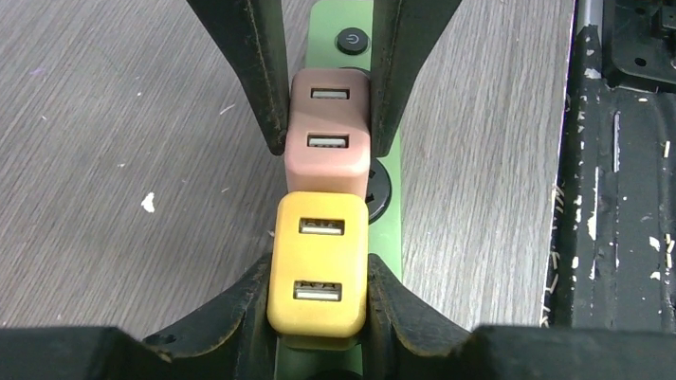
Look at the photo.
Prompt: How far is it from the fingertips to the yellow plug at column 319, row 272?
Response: Approx. 4.3 cm

